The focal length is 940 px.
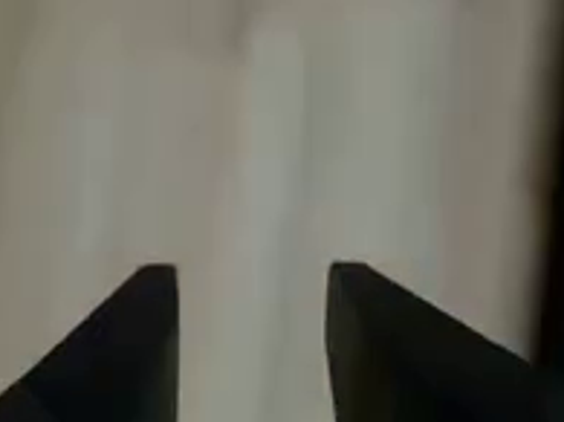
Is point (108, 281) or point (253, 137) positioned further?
point (253, 137)

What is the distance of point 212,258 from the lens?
9.25 inches

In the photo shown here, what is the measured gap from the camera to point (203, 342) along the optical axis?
0.236 meters

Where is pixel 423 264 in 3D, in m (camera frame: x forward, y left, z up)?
(0.300, -0.042, -0.016)

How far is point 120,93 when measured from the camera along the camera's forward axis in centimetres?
21.0

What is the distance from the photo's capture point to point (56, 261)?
0.662ft

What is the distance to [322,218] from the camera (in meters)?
0.264

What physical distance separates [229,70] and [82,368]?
167mm

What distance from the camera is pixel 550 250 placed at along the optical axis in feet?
1.153

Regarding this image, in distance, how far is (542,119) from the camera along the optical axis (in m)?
0.347

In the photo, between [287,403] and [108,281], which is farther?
[287,403]

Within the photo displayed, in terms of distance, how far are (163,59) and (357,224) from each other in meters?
0.085

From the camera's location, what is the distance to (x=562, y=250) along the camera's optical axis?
349mm

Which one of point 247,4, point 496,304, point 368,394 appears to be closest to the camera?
point 368,394

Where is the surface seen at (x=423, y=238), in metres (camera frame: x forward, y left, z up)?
(0.299, -0.042, -0.008)

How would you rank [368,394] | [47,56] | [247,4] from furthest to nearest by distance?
[247,4]
[47,56]
[368,394]

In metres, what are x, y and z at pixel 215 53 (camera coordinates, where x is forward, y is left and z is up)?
(0.230, 0.017, 0.039)

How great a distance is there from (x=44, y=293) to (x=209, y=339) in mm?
51

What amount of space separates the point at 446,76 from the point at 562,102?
71mm

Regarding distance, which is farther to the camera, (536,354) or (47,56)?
(536,354)

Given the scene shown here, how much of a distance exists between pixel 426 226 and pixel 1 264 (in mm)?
149

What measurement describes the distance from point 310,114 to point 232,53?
33mm

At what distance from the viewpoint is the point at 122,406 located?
0.227 ft
